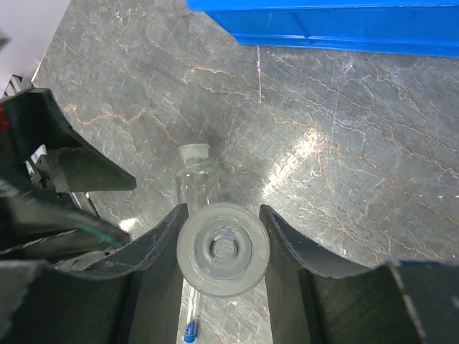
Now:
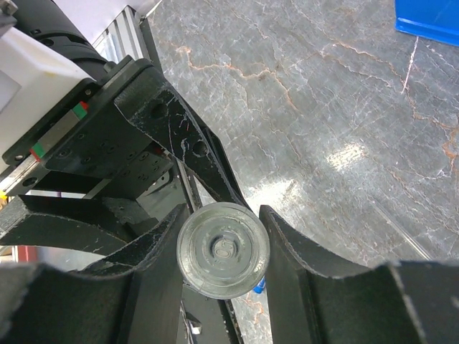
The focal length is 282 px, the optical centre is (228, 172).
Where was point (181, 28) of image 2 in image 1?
[63, 86]
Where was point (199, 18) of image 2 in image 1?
[76, 73]
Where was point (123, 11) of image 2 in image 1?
[10, 81]
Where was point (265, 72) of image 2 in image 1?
[142, 112]
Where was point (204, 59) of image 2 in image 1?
[89, 113]
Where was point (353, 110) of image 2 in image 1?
[225, 130]
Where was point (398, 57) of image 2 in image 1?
[247, 69]
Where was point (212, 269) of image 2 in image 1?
moved
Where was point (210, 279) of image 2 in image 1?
moved
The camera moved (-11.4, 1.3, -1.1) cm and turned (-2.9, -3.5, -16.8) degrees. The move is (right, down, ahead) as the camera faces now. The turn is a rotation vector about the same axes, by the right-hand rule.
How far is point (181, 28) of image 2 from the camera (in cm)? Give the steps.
Same point in image 1: (63, 86)
Lens distortion: small
With the camera's turn undone = (63, 86) rotated by (2.9, 3.5, 16.8) degrees = (115, 32)
Shift in x = 115 - 181 = -66 px
Pixels from centre = 115 - 228 = -113 px
Depth = (focal length * move right - pixels from centre * move ahead) / shift = (282 * (-11.4) - (-113) * (-1.1)) / (-66) = (-3214.8 - 124.3) / (-66) = -3339.1 / (-66) = 50.6 cm
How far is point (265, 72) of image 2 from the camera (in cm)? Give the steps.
Same point in image 1: (142, 112)
Lens distortion: small
With the camera's turn undone = (142, 112) rotated by (2.9, 3.5, 16.8) degrees = (182, 78)
Shift in x = 182 - 265 = -83 px
Pixels from centre = 182 - 228 = -46 px
Depth = (focal length * move right - pixels from centre * move ahead) / shift = (282 * (-11.4) - (-46) * (-1.1)) / (-83) = (-3214.8 - 50.6) / (-83) = -3265.4 / (-83) = 39.3 cm
